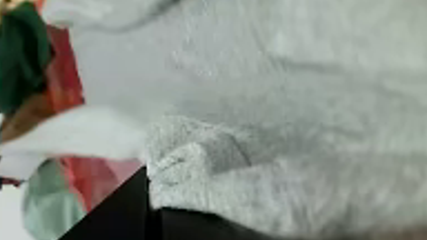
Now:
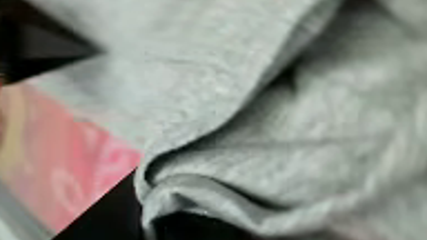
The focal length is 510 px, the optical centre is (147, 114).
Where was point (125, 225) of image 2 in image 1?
on the gripper
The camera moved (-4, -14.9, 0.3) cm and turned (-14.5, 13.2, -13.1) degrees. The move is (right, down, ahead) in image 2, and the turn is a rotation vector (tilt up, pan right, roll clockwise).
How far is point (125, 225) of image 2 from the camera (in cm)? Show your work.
Same point in image 1: it moves with the camera, so can't triangulate
Depth ~ 14.4 cm
